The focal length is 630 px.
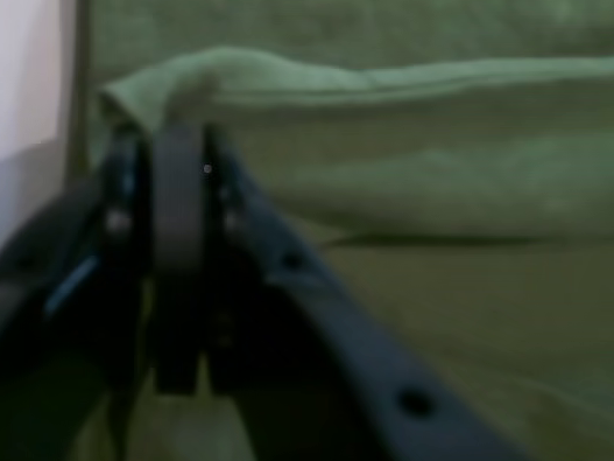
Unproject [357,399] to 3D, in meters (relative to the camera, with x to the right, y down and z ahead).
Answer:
(0.004, 0.016, 0.065)

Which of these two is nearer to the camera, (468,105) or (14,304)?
(14,304)

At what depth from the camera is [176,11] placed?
14.9 cm

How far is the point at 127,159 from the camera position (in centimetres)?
10.5

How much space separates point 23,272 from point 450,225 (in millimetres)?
120

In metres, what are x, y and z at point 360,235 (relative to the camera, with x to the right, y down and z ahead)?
(0.012, 0.001, 0.169)

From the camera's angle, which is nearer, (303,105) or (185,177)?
(185,177)

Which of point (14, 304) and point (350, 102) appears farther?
point (350, 102)

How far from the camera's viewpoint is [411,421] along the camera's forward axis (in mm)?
64

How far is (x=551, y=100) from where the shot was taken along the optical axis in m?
0.181

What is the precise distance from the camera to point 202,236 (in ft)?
0.327

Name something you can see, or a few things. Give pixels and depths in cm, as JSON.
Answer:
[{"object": "olive-green t-shirt", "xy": [513, 155], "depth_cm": 18.0}]

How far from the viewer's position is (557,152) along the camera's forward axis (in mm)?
184

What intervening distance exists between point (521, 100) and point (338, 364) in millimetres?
129

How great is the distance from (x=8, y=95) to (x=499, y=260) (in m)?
0.137

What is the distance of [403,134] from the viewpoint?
6.62 inches

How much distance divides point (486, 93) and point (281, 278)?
11.0 cm

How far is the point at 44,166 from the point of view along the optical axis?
15.8 cm
